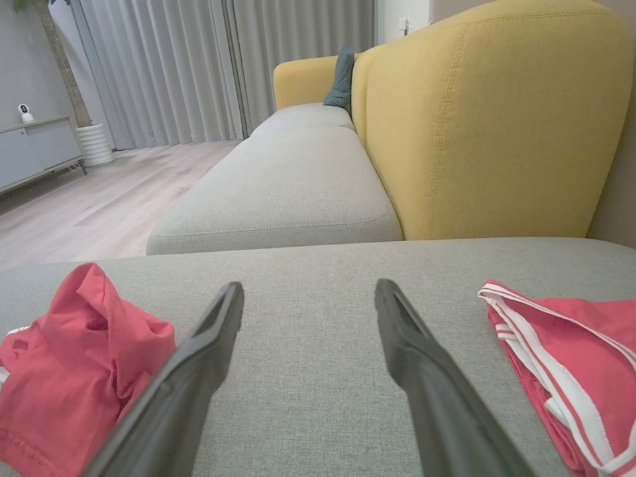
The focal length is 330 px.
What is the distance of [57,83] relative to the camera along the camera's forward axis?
2.992m

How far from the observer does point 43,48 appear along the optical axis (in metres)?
2.856

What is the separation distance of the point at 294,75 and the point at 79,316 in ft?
9.114

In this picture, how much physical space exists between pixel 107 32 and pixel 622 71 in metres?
4.294

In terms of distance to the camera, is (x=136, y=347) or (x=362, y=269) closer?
(x=136, y=347)

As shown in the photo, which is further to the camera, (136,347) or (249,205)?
(249,205)

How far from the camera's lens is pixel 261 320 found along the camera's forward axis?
1.081ft

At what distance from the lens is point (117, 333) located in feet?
0.661

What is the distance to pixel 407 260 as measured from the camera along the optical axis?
0.431 meters

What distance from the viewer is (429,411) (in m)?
0.067

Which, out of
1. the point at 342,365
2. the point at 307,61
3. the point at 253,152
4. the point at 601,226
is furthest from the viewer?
the point at 307,61

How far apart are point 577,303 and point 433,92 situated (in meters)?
0.388

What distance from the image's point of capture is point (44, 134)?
2416 millimetres

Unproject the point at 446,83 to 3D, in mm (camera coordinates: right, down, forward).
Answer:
(195, -235, 521)

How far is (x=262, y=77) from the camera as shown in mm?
3508

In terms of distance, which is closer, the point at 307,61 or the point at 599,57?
the point at 599,57

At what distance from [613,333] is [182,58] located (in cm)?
406.3

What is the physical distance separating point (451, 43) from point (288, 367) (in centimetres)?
52.4

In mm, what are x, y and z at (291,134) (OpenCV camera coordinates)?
(-113, -446, 1436)

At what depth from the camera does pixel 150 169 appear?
2.796 m

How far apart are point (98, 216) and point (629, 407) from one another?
2.210m

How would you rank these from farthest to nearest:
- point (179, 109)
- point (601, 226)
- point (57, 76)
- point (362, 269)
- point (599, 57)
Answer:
point (179, 109)
point (57, 76)
point (601, 226)
point (599, 57)
point (362, 269)

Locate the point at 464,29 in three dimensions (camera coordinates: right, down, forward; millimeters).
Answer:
(215, -307, 504)
